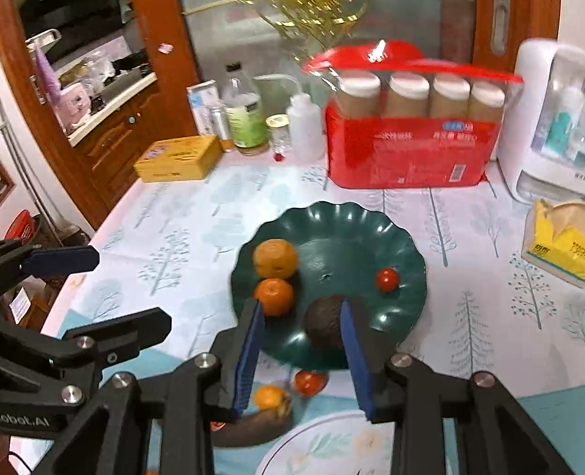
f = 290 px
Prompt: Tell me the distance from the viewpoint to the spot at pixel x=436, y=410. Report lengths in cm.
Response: Roughly 5.5 centimetres from the viewpoint.

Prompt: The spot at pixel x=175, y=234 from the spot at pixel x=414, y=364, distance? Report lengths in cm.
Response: Estimated: 44.8 centimetres.

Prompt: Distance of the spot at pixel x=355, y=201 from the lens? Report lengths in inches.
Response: It's about 17.5 inches away.

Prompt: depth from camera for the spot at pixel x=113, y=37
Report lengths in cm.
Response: Looks like 140.2 centimetres.

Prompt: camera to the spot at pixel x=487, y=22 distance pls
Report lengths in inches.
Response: The depth is 12.6 inches.

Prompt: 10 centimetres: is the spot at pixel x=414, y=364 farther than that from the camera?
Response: No.

